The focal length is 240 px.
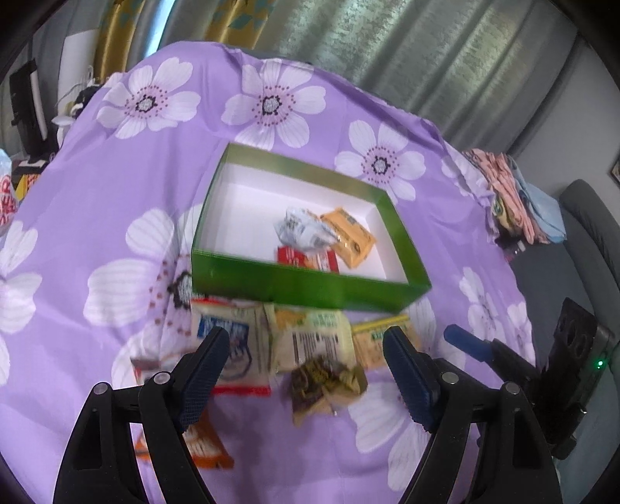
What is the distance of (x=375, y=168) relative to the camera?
52.6cm

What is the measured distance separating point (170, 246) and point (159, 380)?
0.636 feet

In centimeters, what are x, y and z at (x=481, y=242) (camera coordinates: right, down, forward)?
(57.8, -7.5, 63.7)

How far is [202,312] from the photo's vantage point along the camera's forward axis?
0.653 ft

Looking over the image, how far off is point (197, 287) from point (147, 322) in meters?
0.059

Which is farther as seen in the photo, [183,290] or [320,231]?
[320,231]

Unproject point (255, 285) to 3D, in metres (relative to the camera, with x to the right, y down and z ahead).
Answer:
(-0.047, 0.019, 0.214)

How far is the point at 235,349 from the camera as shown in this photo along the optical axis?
0.191m

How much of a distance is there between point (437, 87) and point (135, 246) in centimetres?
120.8

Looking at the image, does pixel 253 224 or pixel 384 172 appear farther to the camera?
pixel 384 172

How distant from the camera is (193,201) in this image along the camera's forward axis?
0.286 meters

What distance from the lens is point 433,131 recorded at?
1.558ft

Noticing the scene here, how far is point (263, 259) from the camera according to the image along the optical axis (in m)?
0.278

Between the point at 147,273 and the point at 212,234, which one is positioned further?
the point at 212,234

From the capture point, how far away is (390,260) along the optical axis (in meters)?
0.345

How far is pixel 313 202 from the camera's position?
0.380 m

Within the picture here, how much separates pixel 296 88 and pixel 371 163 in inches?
9.75

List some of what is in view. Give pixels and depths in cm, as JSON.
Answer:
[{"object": "red packet", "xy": [306, 258], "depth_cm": 27.9}, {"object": "orange packet", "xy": [351, 237], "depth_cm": 32.2}, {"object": "green box", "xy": [302, 285], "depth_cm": 22.0}, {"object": "crumpled silver wrapper", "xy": [302, 229], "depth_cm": 26.7}]
